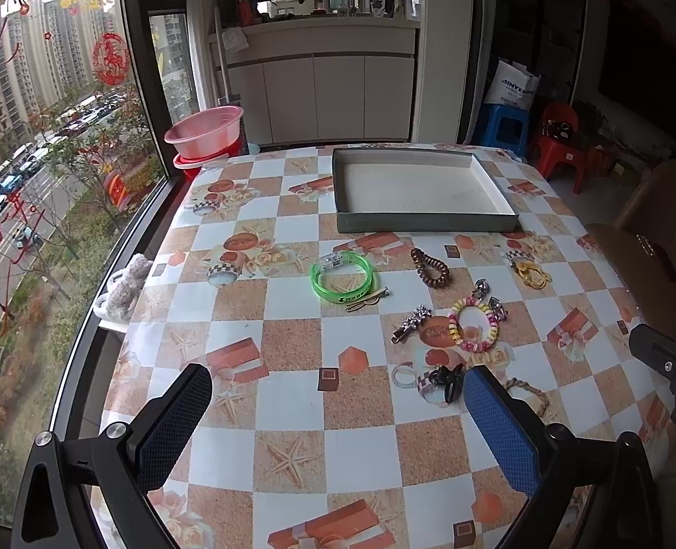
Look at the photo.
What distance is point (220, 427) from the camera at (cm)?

Point (220, 427) sits about 25.3 cm away.

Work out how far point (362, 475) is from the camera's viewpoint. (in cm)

Its depth is about 22.4 cm.

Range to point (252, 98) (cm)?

About 154.1 cm from the camera.

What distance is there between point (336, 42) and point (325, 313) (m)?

Around 1.645 m, point to point.

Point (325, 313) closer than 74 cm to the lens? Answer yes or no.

Yes

